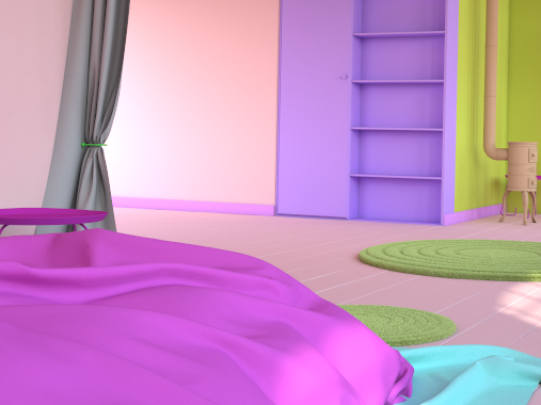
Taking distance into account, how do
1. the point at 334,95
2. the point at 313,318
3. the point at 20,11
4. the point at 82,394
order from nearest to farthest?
the point at 82,394, the point at 313,318, the point at 20,11, the point at 334,95

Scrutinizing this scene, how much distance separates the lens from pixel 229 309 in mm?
2630

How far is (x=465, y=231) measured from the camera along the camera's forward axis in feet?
27.7

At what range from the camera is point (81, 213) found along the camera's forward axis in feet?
15.2

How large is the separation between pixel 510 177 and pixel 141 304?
7340 mm

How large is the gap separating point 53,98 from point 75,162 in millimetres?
354

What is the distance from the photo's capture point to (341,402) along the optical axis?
2.45m

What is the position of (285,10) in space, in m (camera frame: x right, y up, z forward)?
(0.15, 1.98, 9.69)

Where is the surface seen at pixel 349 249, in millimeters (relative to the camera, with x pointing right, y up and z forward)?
(582, -349, 6979)

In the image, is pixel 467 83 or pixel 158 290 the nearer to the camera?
pixel 158 290

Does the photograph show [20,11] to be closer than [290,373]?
No

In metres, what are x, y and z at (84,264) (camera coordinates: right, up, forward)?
(-0.58, -0.19, 3.08)

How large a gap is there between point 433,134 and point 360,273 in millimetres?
3798

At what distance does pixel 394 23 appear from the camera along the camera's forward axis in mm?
9374

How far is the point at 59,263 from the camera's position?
10.3 feet

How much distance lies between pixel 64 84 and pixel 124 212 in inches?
199

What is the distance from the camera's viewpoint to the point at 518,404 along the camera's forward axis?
2.91 m

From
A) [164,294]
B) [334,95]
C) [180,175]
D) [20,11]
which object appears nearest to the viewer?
[164,294]

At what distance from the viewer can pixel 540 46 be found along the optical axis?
1057 centimetres

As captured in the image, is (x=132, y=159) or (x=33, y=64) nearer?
(x=33, y=64)

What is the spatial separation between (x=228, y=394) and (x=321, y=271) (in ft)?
12.2

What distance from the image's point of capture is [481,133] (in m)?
9.96

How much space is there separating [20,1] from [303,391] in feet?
10.3
